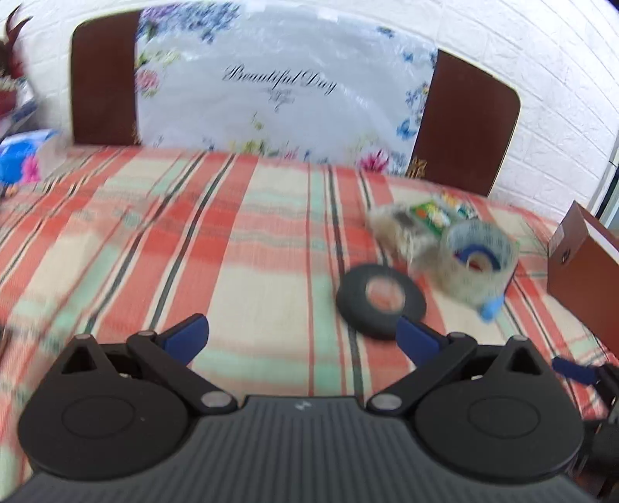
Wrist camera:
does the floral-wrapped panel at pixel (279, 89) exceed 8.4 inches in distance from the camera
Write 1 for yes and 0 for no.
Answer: 1
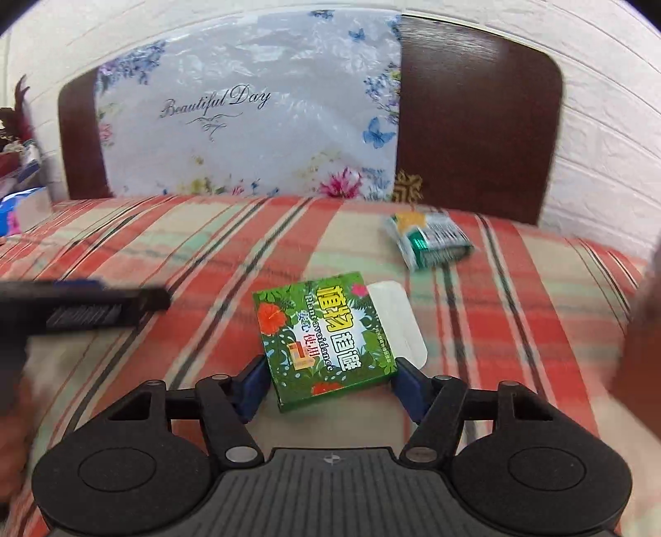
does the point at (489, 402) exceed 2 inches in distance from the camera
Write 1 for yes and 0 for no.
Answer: 1
